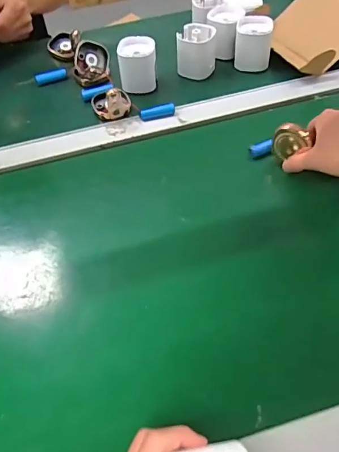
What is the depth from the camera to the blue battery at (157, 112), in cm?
62.2
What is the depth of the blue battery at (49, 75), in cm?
69.7
